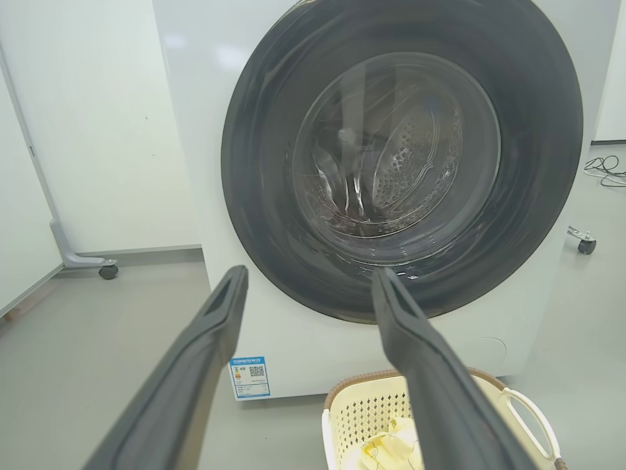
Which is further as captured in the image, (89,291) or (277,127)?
(89,291)

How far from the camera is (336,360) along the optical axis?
60.3 cm

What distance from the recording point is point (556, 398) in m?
0.635

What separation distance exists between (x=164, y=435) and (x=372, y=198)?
49.0 centimetres

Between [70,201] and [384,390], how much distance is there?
1184mm

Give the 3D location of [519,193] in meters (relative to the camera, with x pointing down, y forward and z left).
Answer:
(-0.059, 0.464, -0.295)

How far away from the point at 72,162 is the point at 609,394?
1.563 m

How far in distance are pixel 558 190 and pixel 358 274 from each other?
0.306 meters

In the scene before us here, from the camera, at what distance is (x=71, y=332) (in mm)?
896

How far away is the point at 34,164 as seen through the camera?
3.411 feet

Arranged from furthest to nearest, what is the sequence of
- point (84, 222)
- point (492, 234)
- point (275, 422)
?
point (84, 222), point (275, 422), point (492, 234)

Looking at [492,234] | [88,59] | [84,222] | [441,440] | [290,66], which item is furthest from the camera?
[84,222]

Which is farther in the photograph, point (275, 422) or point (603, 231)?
point (603, 231)

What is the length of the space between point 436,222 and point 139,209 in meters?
1.030

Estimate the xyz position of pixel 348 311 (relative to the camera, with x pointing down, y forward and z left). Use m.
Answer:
(0.120, 0.515, -0.055)

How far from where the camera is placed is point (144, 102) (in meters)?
0.997

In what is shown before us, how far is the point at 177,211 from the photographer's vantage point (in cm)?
116.7

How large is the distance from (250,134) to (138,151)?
83.6cm

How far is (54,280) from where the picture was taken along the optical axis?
1173 mm

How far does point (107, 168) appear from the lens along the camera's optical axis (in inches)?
42.29

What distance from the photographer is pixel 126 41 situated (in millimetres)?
918

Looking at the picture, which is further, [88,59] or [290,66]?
[88,59]

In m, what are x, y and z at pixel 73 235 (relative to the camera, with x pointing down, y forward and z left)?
(0.001, 1.165, 0.880)
